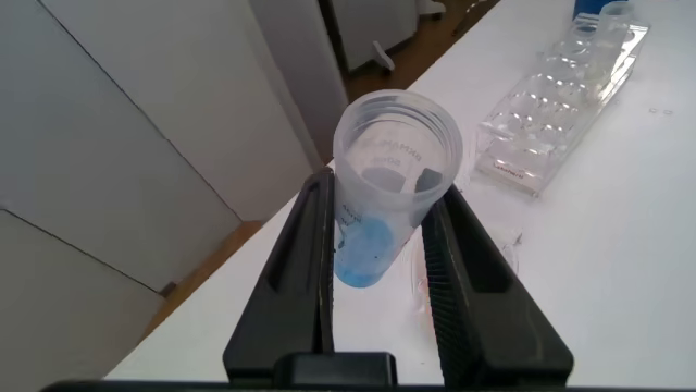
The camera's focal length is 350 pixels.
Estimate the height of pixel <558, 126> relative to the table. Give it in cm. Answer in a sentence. Pixel <558, 126> is 4.5 cm above the table.
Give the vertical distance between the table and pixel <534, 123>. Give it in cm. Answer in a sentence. Pixel <534, 123> is 5.2 cm above the table.
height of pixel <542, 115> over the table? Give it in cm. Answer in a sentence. Pixel <542, 115> is 4.9 cm above the table.
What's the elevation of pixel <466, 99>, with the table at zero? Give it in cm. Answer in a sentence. Measured up from the table, pixel <466, 99> is at 0.0 cm.
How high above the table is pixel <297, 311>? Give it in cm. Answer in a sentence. Pixel <297, 311> is 30.1 cm above the table.
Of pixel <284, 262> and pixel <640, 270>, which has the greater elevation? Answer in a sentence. Of pixel <284, 262> and pixel <640, 270>, pixel <284, 262> is higher.
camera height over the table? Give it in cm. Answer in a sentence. The lens's height over the table is 37.0 cm.
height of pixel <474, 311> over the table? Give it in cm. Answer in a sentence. Pixel <474, 311> is 29.1 cm above the table.
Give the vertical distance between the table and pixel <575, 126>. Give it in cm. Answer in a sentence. Measured up from the table, pixel <575, 126> is at 4.1 cm.
